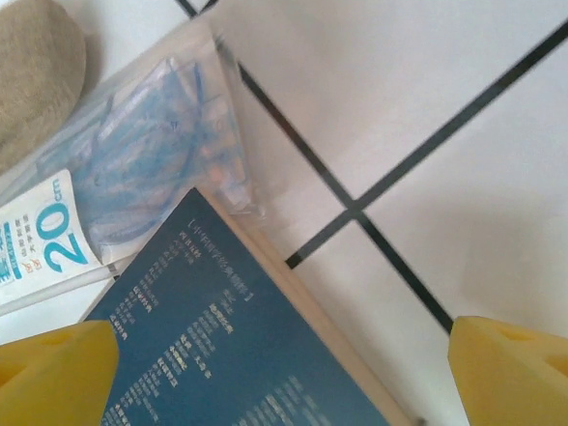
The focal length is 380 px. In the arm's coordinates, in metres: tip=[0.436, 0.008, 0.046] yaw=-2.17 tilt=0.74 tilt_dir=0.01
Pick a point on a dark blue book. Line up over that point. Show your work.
Dark blue book: pixel (219, 351)
Going straight down, the gripper lands at: (320, 320)
Error right in the image ≈ -0.033 m
Error up in the image ≈ -0.012 m
Image right, in the arm's axes = (cos(yaw), sin(yaw)) = (cos(-2.17), sin(-2.17)) = (-0.564, -0.826)
Image up, in the arm's axes = (-sin(yaw), cos(yaw)) = (0.826, -0.564)
Move = error right * image right + error up * image up = -0.033 * (-0.564, -0.826) + (-0.012) * (0.826, -0.564) = (0.009, 0.034) m
Target = tip + move = (0.436, 0.008) + (0.009, 0.034) = (0.445, 0.042) m
Length of the move = sqrt(0.009^2 + 0.034^2) = 0.035 m
Lined up already (within 0.02 m)? 0.035 >= 0.02, so no
